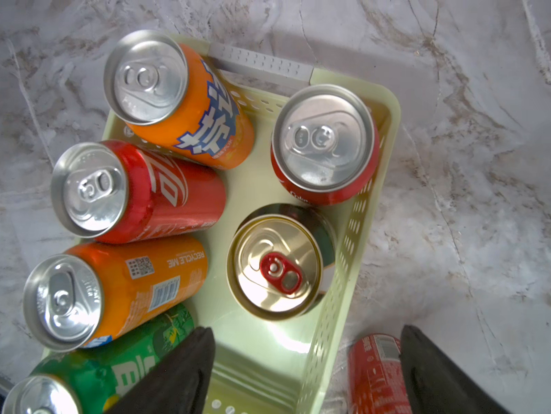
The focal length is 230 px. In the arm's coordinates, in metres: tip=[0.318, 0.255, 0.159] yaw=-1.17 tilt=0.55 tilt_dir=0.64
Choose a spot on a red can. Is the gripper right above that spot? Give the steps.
Red can: at (127, 194)
Where the gripper would land: (317, 310)
Error right in the image ≈ -0.111 m
Error up in the image ≈ 0.059 m
Image right, in the arm's axes = (cos(yaw), sin(yaw)) = (cos(-1.17), sin(-1.17)) = (0.390, -0.921)
Image up, in the arm's axes = (-sin(yaw), cos(yaw)) = (0.921, 0.390)
Move = error right * image right + error up * image up = -0.111 * (0.390, -0.921) + 0.059 * (0.921, 0.390) = (0.011, 0.125) m
Goal = tip + move = (0.318, 0.255) + (0.011, 0.125) = (0.329, 0.380) m
Length of the move = sqrt(0.011^2 + 0.125^2) = 0.125 m
Lined up (within 0.02 m)? 0.125 >= 0.02, so no
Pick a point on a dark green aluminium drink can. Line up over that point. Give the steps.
Dark green aluminium drink can: at (79, 381)
Where the gripper would land: (317, 310)
Error right in the image ≈ -0.150 m
Error up in the image ≈ -0.049 m
Image right, in the arm's axes = (cos(yaw), sin(yaw)) = (cos(-1.17), sin(-1.17)) = (0.390, -0.921)
Image up, in the arm's axes = (-sin(yaw), cos(yaw)) = (0.921, 0.390)
Move = error right * image right + error up * image up = -0.150 * (0.390, -0.921) + (-0.049) * (0.921, 0.390) = (-0.104, 0.119) m
Goal = tip + move = (0.318, 0.255) + (-0.104, 0.119) = (0.214, 0.374) m
Length of the move = sqrt((-0.104)^2 + 0.119^2) = 0.158 m
Lined up to begin with (within 0.02 m)? 0.158 >= 0.02, so no
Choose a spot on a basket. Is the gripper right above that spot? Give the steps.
Basket: at (274, 358)
Where the gripper would land: (317, 310)
Error right in the image ≈ -0.057 m
Error up in the image ≈ -0.086 m
Image right, in the arm's axes = (cos(yaw), sin(yaw)) = (cos(-1.17), sin(-1.17)) = (0.390, -0.921)
Image up, in the arm's axes = (-sin(yaw), cos(yaw)) = (0.921, 0.390)
Move = error right * image right + error up * image up = -0.057 * (0.390, -0.921) + (-0.086) * (0.921, 0.390) = (-0.101, 0.019) m
Goal = tip + move = (0.318, 0.255) + (-0.101, 0.019) = (0.217, 0.274) m
Length of the move = sqrt((-0.101)^2 + 0.019^2) = 0.103 m
Lined up (within 0.02 m)? 0.103 >= 0.02, so no
